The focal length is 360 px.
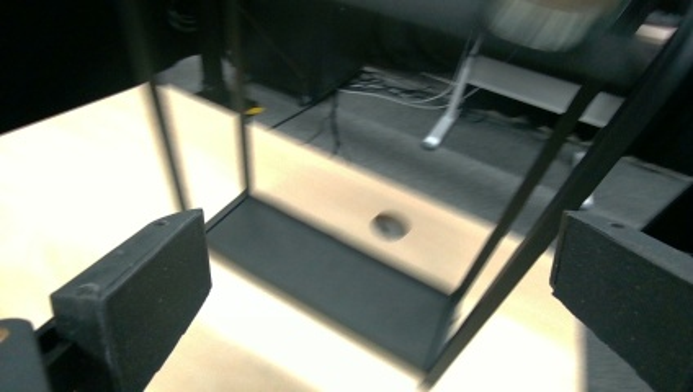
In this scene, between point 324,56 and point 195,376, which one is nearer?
point 195,376

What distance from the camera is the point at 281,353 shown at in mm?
298

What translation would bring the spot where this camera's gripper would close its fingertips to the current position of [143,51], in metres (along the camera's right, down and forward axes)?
(-0.132, -0.097, 0.101)

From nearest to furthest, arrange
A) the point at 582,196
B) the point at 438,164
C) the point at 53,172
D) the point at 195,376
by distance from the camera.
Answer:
the point at 582,196 < the point at 195,376 < the point at 53,172 < the point at 438,164

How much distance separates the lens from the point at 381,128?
2.15 m

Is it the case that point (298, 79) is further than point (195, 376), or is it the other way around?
point (298, 79)

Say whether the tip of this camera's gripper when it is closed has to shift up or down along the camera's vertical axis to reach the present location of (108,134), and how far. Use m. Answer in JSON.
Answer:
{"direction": "up", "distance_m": 0.095}

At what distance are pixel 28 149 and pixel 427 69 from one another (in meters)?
2.44

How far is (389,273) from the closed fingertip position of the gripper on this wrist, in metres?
0.26

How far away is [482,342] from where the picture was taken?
326mm

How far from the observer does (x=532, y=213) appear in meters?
1.63

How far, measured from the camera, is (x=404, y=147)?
2021 millimetres

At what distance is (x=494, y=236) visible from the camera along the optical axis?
289 mm

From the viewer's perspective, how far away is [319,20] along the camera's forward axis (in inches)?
74.89

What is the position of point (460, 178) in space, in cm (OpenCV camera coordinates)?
(60.6, -9.7, 186.7)

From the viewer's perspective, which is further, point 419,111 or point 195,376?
point 419,111

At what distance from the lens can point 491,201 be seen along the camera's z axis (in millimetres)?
1762

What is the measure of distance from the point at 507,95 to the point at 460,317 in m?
2.33

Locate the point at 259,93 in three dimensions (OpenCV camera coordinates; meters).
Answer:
(-0.546, -0.657, 2.251)

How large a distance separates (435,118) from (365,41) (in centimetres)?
75.6

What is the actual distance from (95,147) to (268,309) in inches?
13.30

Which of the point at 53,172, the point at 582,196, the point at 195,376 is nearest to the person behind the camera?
the point at 582,196

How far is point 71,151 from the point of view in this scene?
17.92 inches

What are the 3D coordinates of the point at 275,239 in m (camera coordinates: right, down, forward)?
(-0.073, 0.044, 0.373)

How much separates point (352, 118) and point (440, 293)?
1.94m

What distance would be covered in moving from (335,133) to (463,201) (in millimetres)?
799

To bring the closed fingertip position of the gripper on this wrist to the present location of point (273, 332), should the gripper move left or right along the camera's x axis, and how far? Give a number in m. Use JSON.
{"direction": "left", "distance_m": 0.071}
